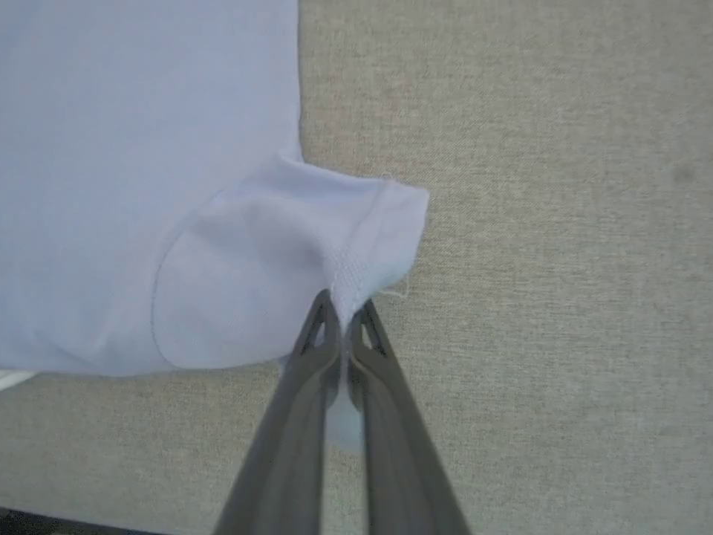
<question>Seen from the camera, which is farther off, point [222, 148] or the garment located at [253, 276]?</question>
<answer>point [222, 148]</answer>
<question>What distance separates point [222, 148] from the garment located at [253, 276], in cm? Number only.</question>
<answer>6.6</answer>
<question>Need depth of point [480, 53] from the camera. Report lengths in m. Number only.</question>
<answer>0.168</answer>
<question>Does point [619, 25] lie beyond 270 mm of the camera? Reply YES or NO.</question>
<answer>NO.</answer>
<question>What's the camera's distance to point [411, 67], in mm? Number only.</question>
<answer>167</answer>
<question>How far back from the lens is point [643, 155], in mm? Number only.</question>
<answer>166</answer>
